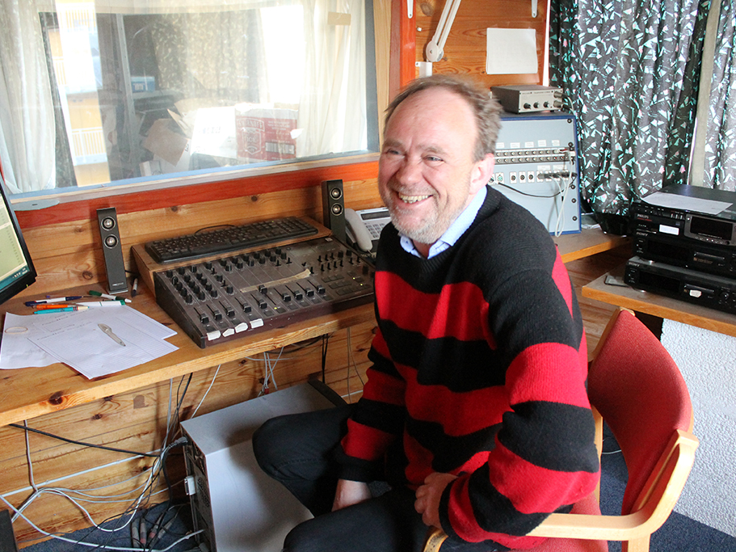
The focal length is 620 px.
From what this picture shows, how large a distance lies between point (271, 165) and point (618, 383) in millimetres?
1288

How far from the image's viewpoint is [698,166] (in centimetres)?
221

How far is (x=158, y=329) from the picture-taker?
149cm

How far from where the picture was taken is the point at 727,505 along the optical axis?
1938 millimetres

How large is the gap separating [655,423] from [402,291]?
0.55 meters

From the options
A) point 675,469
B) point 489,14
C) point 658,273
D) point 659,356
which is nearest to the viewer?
point 675,469

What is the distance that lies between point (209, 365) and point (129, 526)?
3.20ft

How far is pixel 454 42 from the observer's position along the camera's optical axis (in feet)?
7.75

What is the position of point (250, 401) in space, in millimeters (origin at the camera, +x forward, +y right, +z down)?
(1885, -357, 381)

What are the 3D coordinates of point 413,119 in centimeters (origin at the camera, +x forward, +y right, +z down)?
(125, 9, -32)

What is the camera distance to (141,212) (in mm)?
1812

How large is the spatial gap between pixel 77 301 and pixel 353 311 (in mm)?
747

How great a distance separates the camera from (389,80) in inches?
87.2

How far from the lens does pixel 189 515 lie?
205cm

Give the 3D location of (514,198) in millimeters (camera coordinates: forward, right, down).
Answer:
(2268, 533, -283)

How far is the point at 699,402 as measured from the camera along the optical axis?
1.95 m

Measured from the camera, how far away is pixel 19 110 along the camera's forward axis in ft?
5.43

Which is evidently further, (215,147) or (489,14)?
(489,14)

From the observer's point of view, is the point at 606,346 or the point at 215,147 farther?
the point at 215,147

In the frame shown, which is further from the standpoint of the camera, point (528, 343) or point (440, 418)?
point (440, 418)

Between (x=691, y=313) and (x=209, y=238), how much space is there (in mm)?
1441

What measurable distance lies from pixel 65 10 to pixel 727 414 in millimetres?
2238

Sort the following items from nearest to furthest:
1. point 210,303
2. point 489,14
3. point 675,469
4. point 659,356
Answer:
point 675,469, point 659,356, point 210,303, point 489,14
